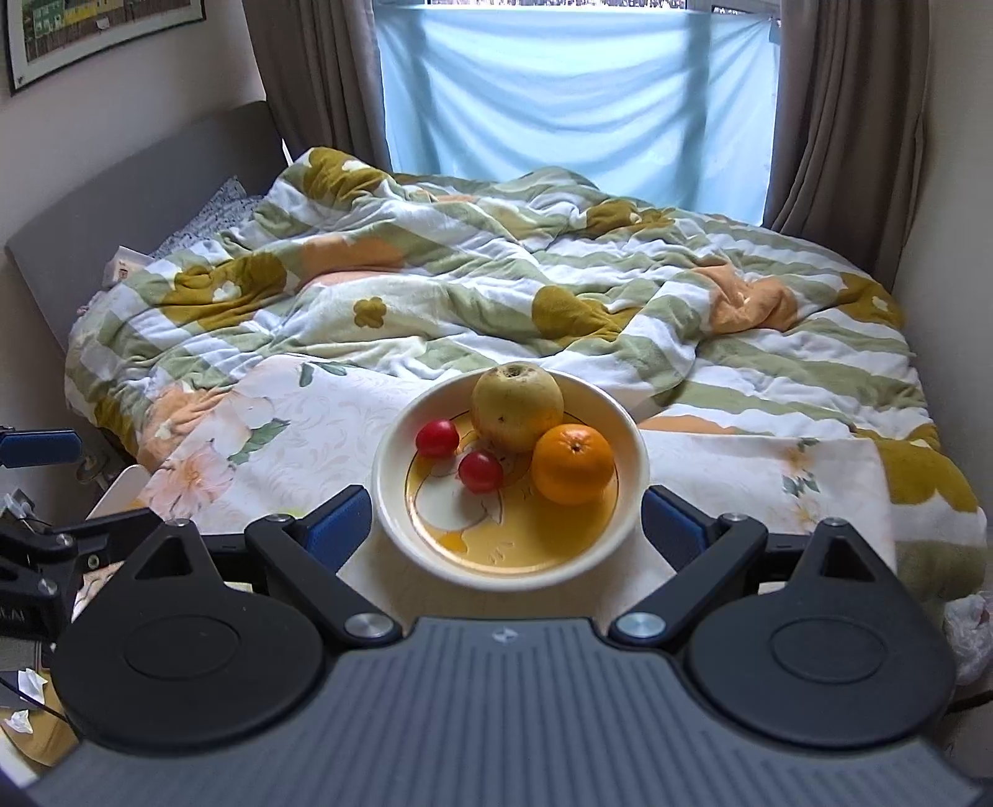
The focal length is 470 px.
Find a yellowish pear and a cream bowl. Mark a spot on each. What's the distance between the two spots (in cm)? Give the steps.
Yellowish pear: at (516, 407), depth ≈ 32.7 cm
Cream bowl: at (632, 463), depth ≈ 31.7 cm
Gap across the image ≈ 9.1 cm
Depth gap = 32.7 - 31.7 = 1.0 cm
Total distance = sqrt(gap across the image^2 + depth gap^2) = sqrt(9.1^2 + 1.0^2) = 9.2 cm
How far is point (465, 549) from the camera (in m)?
0.30
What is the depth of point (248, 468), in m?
0.36
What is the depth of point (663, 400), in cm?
63.9
